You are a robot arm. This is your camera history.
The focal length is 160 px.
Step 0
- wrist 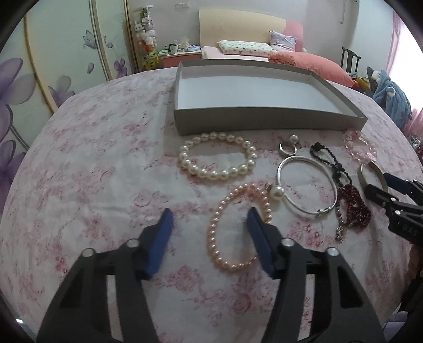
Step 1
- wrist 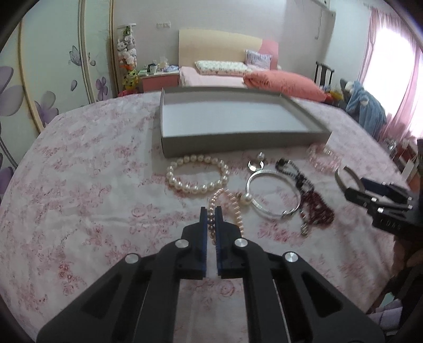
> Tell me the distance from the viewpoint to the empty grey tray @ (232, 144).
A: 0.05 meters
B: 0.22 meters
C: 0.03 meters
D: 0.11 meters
B
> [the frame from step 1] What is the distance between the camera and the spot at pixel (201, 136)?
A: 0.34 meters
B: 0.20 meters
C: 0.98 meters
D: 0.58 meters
B
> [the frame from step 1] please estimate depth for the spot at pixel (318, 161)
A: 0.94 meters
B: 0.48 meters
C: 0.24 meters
C
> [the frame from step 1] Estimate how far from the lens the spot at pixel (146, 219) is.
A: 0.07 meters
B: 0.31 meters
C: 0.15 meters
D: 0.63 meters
C
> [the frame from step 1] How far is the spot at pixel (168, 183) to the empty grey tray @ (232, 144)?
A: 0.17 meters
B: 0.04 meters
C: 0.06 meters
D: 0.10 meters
D
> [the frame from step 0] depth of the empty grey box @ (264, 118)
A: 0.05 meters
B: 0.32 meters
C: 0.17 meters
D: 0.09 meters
C
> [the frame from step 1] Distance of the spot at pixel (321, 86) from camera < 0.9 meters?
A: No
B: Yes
A
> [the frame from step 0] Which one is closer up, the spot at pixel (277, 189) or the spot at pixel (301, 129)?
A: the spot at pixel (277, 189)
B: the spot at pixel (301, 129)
A
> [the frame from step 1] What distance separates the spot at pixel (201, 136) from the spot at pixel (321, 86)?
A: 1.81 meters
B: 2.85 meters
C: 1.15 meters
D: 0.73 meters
B
